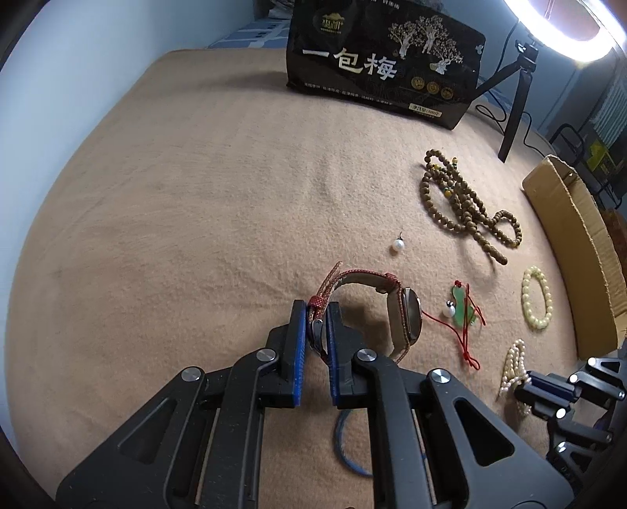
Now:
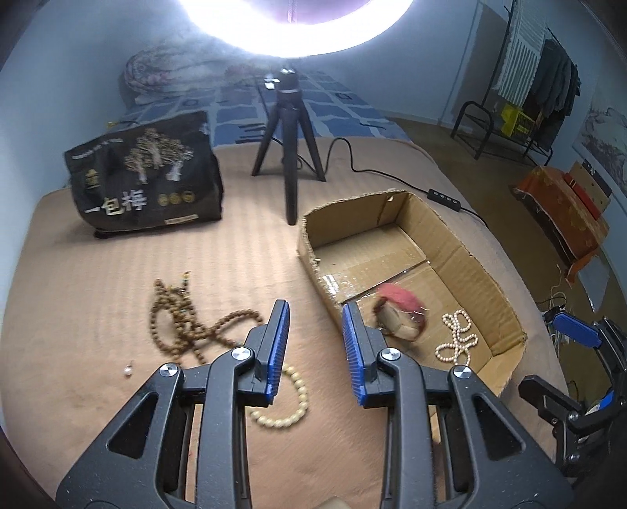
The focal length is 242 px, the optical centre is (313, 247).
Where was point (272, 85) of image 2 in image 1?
[521, 49]
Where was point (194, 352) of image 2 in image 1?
[477, 237]
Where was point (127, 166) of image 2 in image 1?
[390, 33]
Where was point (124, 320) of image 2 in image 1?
[376, 181]
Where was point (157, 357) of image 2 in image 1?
[435, 235]
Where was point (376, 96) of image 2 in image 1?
hidden
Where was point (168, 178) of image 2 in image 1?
[431, 67]
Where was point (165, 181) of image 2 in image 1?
[425, 68]
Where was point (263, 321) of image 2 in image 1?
[520, 228]
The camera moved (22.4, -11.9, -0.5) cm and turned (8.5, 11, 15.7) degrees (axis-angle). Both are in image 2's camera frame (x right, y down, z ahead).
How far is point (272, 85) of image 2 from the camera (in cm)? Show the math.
Match in image 1: (521, 49)
Lens distortion: too large to triangulate
Depth by eye ≈ 24.1 cm
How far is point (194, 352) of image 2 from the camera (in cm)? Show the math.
Match in image 1: (477, 237)
Lens distortion: too large to triangulate
Depth by eye ≈ 20.6 cm
